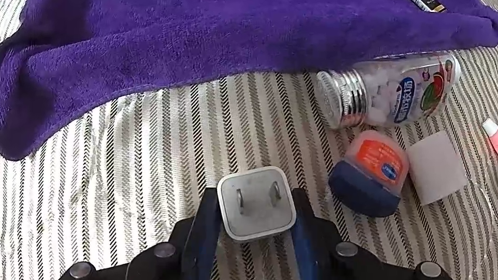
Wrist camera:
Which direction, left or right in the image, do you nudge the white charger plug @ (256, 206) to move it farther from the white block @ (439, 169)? left
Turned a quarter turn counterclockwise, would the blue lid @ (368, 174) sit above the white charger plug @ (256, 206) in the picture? yes
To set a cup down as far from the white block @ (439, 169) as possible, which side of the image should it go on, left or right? left
